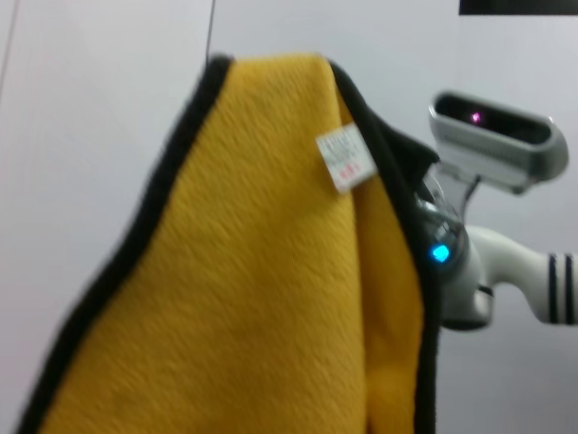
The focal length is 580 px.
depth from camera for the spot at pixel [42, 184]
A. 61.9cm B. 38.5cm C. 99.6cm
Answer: A
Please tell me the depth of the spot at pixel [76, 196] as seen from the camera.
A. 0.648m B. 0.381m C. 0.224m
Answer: A
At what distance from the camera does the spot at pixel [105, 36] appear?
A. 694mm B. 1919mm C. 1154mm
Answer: A
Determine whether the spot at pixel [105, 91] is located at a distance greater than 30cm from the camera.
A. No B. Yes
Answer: B
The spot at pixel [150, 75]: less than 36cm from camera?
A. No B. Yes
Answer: A
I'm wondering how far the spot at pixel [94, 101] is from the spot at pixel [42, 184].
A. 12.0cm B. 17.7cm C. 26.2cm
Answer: A
